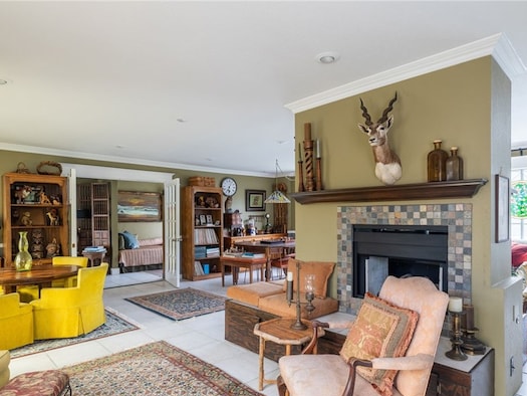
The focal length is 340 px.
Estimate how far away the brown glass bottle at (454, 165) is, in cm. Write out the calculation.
Edges: (454, 146), (454, 180)
True size ≈ 25.3 cm
Size in the image = 180 − 146 = 34 px
Depth = focal length × true size / size in the image = 340 × 25.3 / 34 = 253.0 cm
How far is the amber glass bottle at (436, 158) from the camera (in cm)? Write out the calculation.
Edges: (437, 139), (437, 181)
True size ≈ 31.6 cm
Size in the image = 181 − 139 = 42 px
Depth = focal length × true size / size in the image = 340 × 31.6 / 42 = 255.8 cm
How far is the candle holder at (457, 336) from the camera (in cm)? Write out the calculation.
Edges: (460, 312), (454, 360)
True size ≈ 31.3 cm
Size in the image = √((460 − 454)² + (360 − 312)²) = 48 px
Depth = focal length × true size / size in the image = 340 × 31.3 / 48 = 221.7 cm
